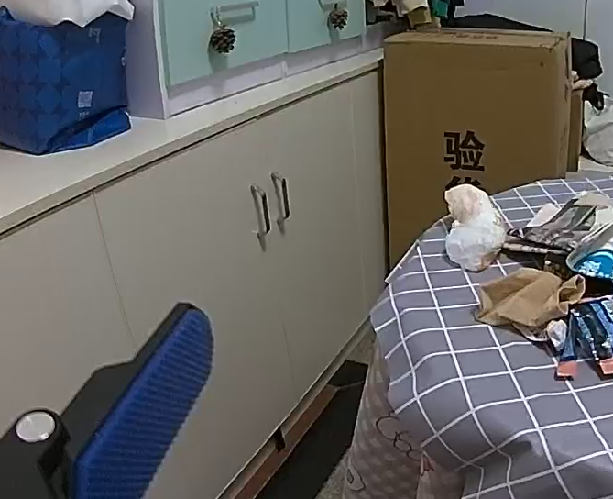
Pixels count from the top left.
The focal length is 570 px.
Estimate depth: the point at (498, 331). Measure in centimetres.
46 centimetres
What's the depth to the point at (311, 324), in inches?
53 inches
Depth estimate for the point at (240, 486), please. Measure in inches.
45 inches
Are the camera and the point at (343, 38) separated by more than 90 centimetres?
yes
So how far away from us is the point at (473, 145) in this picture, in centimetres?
134 centimetres
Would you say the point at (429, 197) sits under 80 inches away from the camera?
yes
